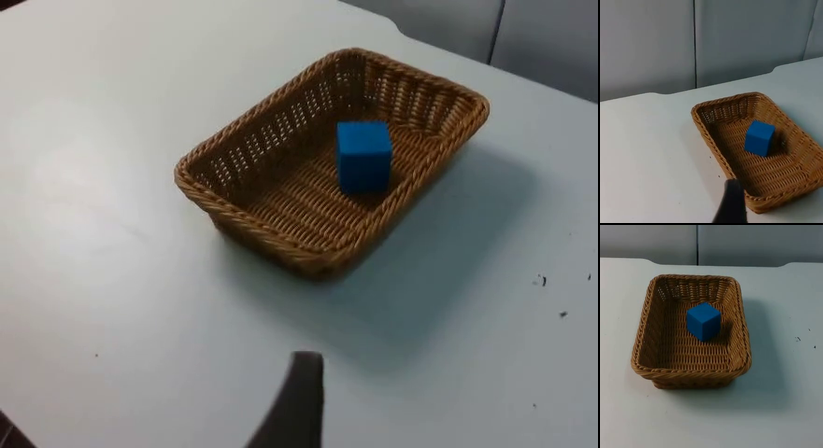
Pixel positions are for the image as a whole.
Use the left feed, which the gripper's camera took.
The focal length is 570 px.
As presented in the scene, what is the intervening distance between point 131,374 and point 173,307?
69 millimetres

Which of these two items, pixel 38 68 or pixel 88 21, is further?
pixel 88 21

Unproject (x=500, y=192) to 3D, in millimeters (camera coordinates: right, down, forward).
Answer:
(208, -49, 590)

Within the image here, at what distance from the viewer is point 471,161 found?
2.047 ft

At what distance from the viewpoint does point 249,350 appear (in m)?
0.47

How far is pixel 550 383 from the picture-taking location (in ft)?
1.46

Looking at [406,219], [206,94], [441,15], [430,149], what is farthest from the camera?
[441,15]

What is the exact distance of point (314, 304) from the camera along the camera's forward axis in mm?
498

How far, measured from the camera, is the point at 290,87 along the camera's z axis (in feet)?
2.01

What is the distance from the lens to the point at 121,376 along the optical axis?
0.46 metres

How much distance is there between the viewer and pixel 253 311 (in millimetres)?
495

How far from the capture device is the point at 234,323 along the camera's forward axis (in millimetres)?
487

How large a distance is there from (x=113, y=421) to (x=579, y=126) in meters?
0.58

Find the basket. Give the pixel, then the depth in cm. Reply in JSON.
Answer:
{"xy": [253, 234], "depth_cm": 47.2}

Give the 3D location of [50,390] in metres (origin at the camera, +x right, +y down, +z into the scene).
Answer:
(-0.193, 0.117, 0.449)

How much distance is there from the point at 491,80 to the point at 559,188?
7.91 inches

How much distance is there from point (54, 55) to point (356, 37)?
415 millimetres

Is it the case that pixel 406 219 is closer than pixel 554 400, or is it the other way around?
pixel 554 400
